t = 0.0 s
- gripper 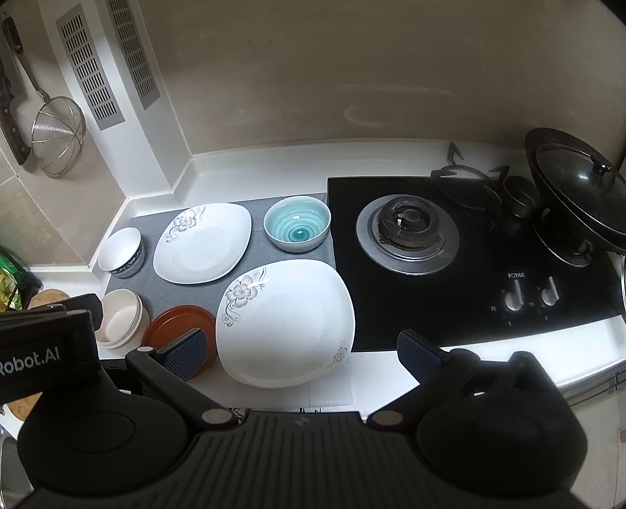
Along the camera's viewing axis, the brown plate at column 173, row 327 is 45.2 cm out.
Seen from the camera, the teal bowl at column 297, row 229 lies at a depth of 55.7 cm.
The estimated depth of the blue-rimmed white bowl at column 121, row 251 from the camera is 51.5 cm.
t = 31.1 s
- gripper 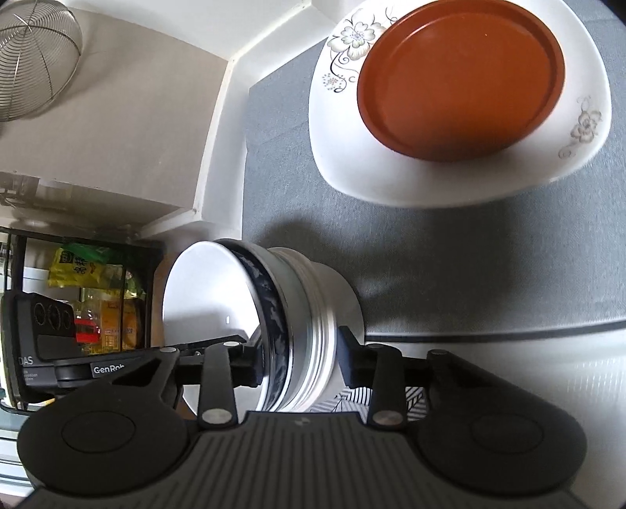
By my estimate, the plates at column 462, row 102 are 14.3 cm from the camera.
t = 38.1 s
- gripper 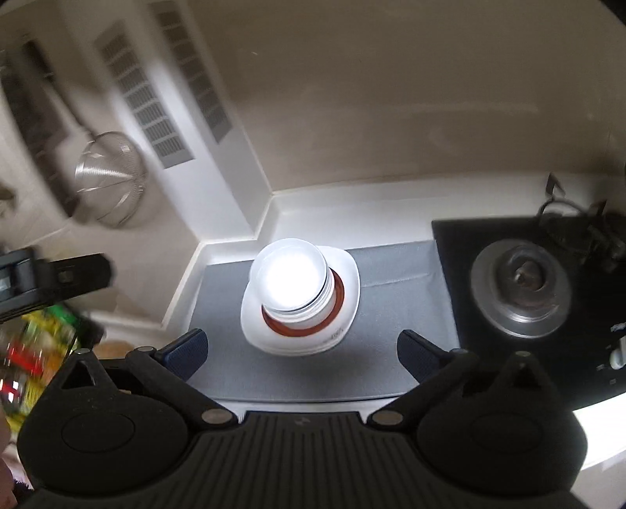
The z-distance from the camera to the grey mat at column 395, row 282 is 49.6 cm.
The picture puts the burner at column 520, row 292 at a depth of 37.2 cm.
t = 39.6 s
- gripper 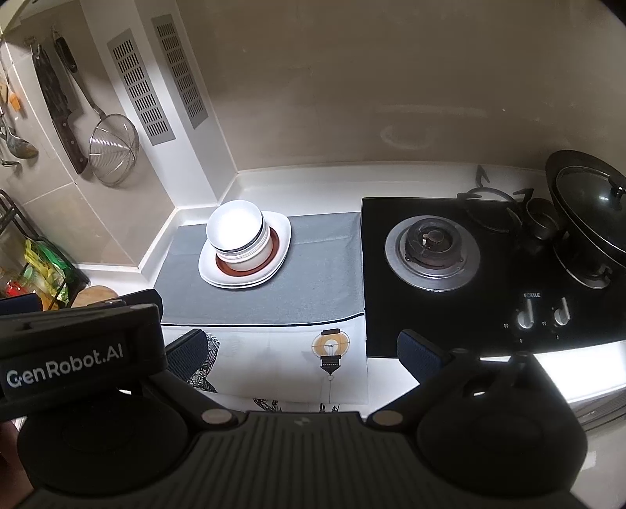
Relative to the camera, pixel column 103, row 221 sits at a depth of 52.3 cm.
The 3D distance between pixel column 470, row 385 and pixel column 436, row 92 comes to 67.6 cm.
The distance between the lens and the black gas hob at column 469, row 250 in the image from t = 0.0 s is 49.8 cm.
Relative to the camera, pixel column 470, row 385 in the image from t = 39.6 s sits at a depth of 6.8 cm.
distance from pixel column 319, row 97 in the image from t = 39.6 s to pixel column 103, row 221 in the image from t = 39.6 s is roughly 57.1 cm
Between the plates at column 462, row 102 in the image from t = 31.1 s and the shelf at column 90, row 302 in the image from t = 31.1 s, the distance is 65.4 cm.
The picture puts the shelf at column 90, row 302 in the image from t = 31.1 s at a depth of 46.3 cm.
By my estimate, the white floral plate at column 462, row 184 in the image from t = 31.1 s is 13.0 cm from the camera.
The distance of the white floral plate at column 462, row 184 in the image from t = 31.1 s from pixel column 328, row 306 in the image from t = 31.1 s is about 9.5 cm.
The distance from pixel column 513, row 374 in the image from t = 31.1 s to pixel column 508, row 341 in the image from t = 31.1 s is 1.9 cm.
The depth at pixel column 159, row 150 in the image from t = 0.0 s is 55.6 cm.
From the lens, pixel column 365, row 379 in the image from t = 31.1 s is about 9.4 cm away.
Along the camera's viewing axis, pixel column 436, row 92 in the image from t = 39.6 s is 53.3 cm out.
